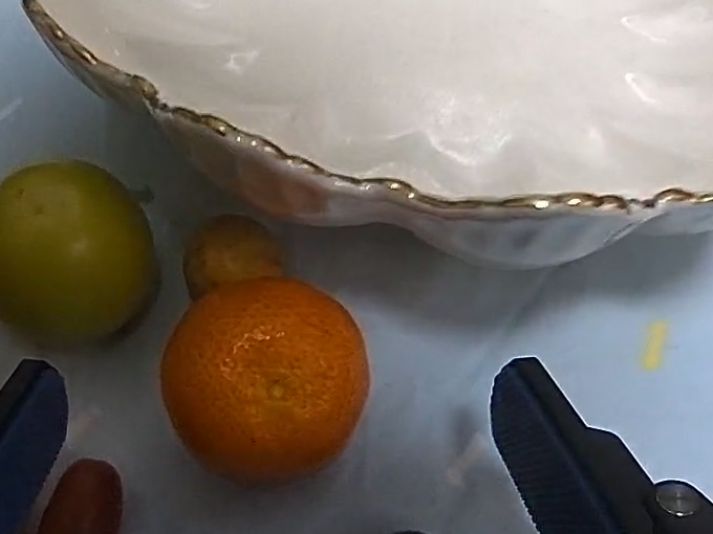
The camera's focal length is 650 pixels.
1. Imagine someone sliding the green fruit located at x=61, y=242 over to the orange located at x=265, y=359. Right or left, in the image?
Right
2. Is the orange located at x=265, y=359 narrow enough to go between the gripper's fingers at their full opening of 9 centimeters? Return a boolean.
True
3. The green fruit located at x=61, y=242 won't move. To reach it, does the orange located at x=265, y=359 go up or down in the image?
Up
